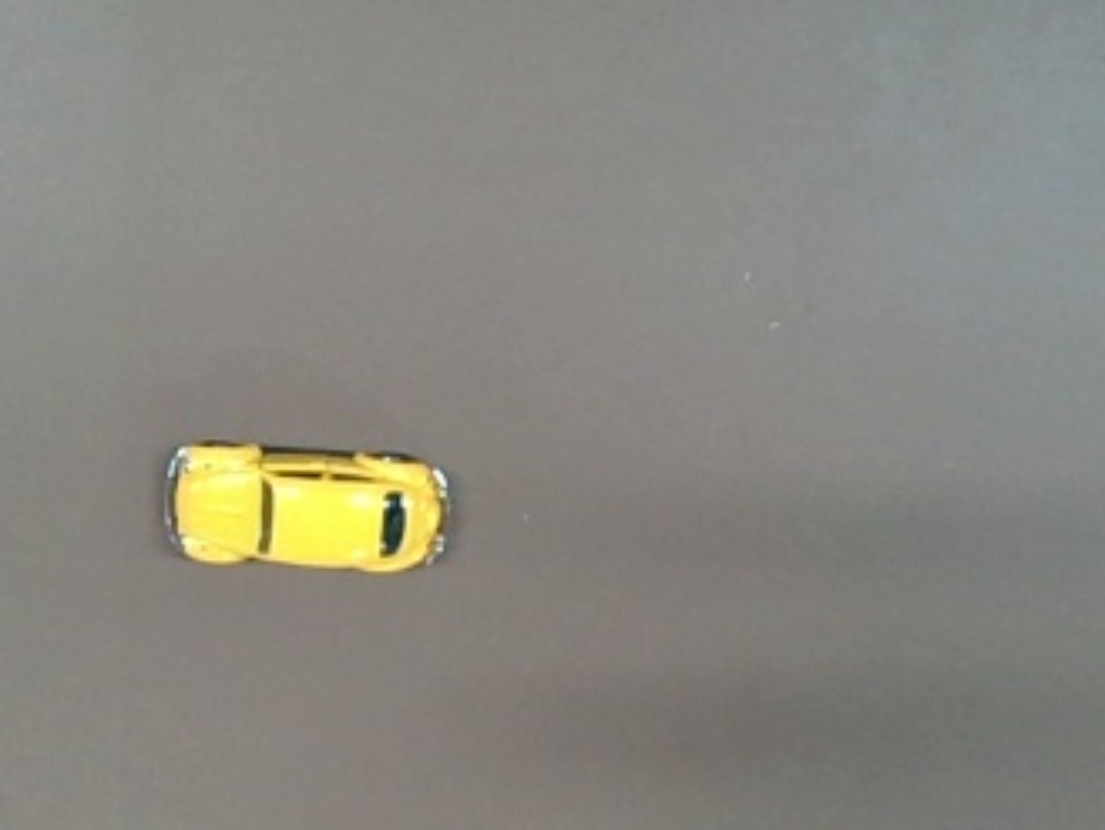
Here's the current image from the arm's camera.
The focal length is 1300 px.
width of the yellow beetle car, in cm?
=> 4.5
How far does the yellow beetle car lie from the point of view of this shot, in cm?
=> 49.6
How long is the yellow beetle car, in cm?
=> 11.1
